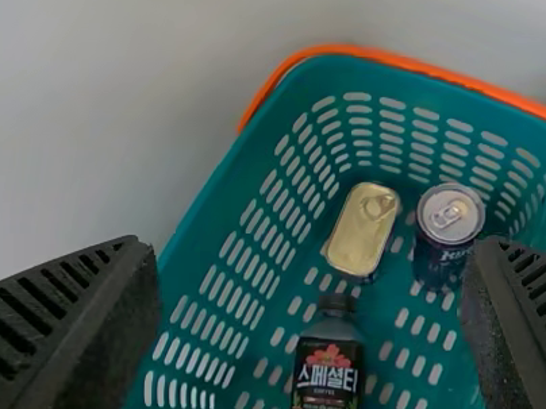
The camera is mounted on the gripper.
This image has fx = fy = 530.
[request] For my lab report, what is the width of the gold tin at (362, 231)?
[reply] About 54mm.
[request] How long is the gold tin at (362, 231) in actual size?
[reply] 101mm end to end.
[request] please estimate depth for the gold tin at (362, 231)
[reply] About 547mm.
